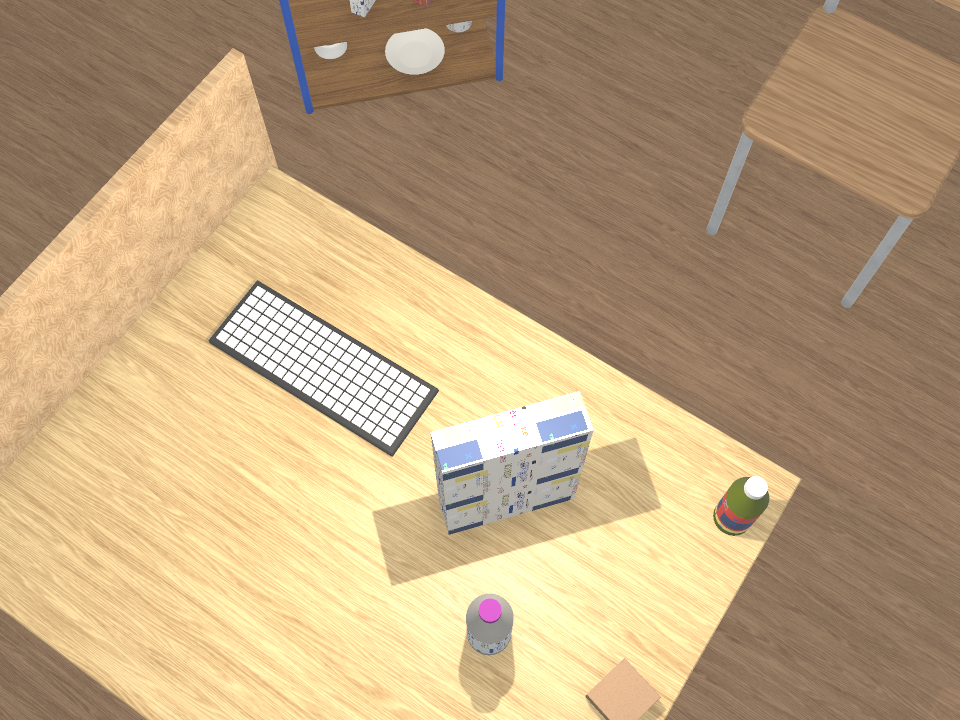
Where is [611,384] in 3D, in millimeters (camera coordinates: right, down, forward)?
(209, 39, 1743)

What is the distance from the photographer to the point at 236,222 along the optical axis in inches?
73.26

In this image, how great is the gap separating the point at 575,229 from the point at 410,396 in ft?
3.98

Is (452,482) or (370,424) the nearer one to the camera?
(452,482)

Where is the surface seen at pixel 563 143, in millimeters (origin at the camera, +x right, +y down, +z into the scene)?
(222, -576, 2913)

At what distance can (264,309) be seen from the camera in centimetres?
177.7

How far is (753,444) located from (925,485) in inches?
15.81

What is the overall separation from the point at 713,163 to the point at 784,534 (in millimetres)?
1000

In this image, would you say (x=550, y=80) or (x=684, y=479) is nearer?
(x=684, y=479)

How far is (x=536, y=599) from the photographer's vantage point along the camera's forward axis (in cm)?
160.8

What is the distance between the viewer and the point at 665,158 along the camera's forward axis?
9.497ft

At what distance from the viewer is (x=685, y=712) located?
234.0cm

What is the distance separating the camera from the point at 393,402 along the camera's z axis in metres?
1.72

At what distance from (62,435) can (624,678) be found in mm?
932

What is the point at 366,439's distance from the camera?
5.563 ft

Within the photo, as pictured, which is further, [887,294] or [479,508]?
[887,294]

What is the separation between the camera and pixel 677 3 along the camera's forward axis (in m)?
3.10
